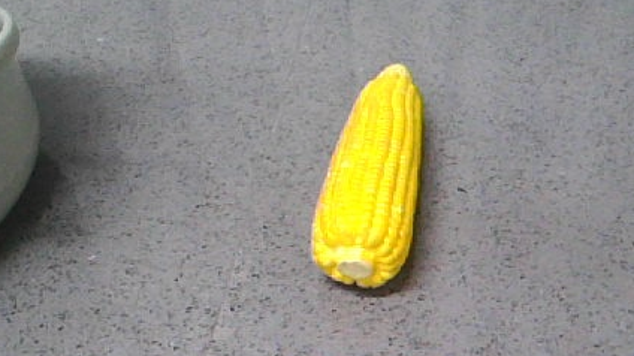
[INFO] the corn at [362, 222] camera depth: 359 millimeters
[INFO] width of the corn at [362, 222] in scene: 48 millimeters
